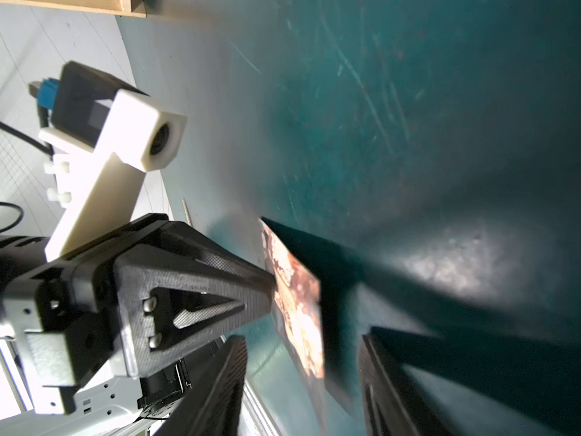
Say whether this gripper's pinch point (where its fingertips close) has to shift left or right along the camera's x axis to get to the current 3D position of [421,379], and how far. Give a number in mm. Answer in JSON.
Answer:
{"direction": "right", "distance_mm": 40}

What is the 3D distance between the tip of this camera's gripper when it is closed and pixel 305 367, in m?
0.054

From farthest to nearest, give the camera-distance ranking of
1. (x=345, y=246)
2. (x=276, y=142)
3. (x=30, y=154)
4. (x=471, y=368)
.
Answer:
(x=30, y=154), (x=276, y=142), (x=345, y=246), (x=471, y=368)

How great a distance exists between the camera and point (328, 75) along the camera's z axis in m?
0.082

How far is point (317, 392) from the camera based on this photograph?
5.30 inches

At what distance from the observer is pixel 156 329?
0.437 feet

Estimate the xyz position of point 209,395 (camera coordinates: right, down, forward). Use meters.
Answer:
(-0.024, 0.048, 0.073)

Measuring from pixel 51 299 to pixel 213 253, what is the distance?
7.2 centimetres

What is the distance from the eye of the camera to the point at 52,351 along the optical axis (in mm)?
110

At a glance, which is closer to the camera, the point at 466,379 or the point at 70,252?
the point at 466,379

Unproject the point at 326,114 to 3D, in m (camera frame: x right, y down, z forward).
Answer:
(0.013, -0.035, 0.087)

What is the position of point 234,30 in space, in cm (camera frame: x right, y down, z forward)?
(-3.0, -9.3, 12.9)

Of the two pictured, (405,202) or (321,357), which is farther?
(321,357)

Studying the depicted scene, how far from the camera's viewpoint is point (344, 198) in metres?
0.090

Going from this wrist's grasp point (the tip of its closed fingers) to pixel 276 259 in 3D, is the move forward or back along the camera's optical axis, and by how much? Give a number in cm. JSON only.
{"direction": "forward", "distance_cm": 4.5}

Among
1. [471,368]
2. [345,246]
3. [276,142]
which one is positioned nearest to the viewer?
[471,368]

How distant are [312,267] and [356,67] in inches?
3.15

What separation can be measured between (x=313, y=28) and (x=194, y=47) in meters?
0.146

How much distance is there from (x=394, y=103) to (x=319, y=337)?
95 millimetres

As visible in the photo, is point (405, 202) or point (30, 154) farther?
point (30, 154)

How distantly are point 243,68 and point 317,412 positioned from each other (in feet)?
0.618

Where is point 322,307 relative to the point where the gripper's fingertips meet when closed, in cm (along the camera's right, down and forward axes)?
(1.3, -0.8, 2.4)

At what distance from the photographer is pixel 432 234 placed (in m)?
0.065

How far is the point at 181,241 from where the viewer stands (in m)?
0.154

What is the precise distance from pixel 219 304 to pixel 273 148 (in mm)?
87

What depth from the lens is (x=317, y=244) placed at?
0.110 metres

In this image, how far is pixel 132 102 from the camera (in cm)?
11.9
